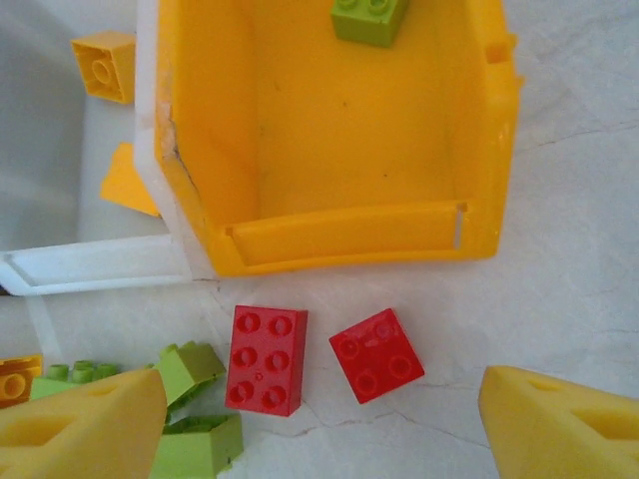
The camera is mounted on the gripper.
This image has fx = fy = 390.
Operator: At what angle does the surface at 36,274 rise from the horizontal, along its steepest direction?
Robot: 39°
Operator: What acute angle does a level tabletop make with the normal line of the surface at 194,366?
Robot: 1°
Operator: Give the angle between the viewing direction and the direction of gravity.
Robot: 17°
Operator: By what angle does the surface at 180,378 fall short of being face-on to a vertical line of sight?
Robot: 1°
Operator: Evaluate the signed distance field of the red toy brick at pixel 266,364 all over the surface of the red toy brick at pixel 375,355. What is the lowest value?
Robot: 1.6 centimeters
